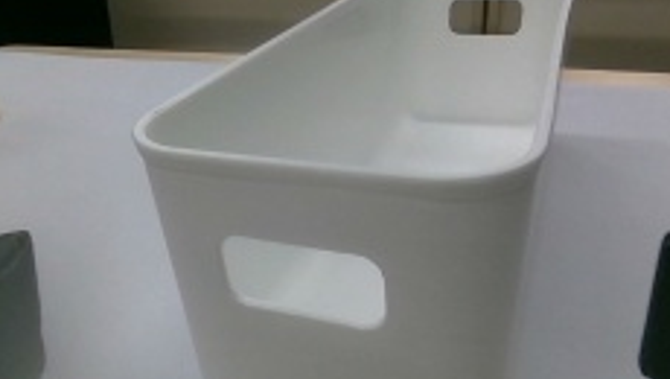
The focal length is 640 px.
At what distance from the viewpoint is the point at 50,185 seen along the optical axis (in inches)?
13.79

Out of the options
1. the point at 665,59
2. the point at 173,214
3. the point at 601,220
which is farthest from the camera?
the point at 665,59

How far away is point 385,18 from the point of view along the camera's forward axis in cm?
34.2

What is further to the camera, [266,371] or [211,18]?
[211,18]

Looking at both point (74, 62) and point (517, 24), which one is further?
point (517, 24)

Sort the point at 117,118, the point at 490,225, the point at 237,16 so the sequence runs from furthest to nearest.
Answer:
1. the point at 237,16
2. the point at 117,118
3. the point at 490,225

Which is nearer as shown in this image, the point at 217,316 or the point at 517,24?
the point at 217,316

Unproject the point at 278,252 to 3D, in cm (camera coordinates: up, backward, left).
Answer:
(-2.8, -27.7, 2.5)

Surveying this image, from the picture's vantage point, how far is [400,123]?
387mm

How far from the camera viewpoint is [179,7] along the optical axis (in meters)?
1.772

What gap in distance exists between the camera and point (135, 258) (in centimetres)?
28.0

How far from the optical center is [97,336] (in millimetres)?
233

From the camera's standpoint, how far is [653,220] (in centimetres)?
30.1

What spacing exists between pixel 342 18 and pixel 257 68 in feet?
0.266

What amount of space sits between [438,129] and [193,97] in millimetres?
235

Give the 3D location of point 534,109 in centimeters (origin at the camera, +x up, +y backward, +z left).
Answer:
(4.6, -38.0, -11.5)

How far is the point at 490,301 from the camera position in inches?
5.58

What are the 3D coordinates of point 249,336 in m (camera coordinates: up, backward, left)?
(-0.040, -0.167, 0.023)

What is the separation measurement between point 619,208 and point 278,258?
0.164 metres

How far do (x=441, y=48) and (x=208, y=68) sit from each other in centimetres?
22.9

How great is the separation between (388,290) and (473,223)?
26 millimetres

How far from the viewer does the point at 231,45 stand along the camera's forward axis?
1.776 m

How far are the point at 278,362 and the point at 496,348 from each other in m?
0.057
